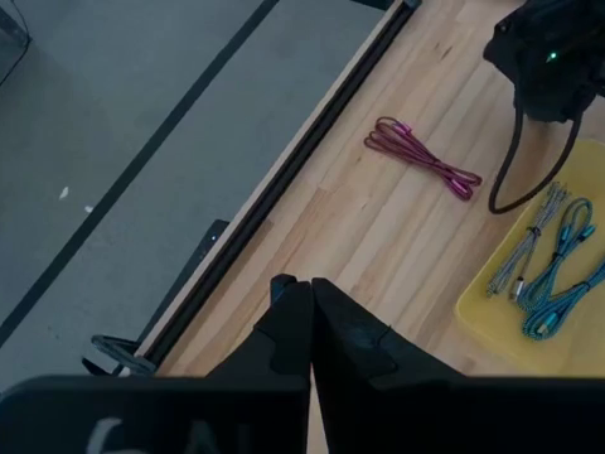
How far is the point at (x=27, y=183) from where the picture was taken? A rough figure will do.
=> roughly 6 feet
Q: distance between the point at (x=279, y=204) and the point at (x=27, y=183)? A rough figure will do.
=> roughly 6 feet
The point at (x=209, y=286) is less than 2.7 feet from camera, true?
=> yep
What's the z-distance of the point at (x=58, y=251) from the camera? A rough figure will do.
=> roughly 5 feet
